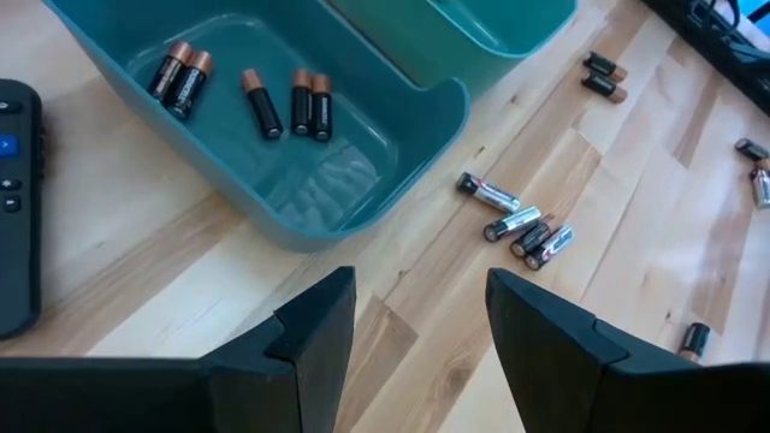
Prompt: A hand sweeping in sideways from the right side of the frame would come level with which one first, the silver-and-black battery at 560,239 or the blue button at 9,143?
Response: the silver-and-black battery

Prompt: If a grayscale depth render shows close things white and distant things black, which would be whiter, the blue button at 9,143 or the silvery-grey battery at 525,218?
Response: the blue button

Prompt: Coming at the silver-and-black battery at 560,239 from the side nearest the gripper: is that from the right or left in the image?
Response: left

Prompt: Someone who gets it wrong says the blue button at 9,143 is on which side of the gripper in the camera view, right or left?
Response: right

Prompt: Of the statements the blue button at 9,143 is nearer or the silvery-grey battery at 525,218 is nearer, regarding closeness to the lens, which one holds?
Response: the blue button is nearer

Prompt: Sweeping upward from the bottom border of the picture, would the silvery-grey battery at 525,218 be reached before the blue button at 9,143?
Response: yes

